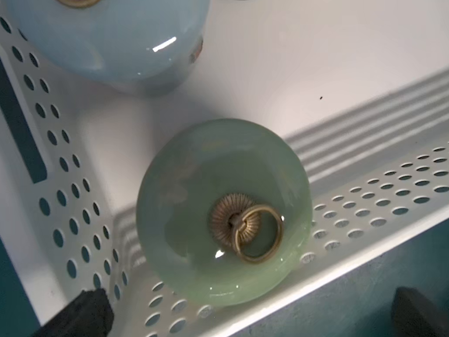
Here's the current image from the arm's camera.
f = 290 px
To bring the fingertips to the green tea canister near (224, 213), the gripper must move 12 millimeters left, 4 millimeters up and 30 millimeters forward.
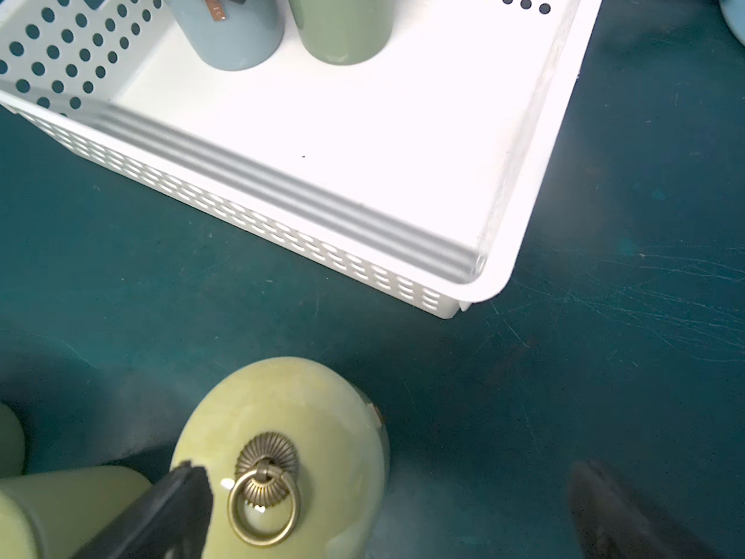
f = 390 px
To bring the fingertips to the yellow-green canister near (283, 501), the gripper must move 36 millimeters left, 41 millimeters down and 27 millimeters forward.
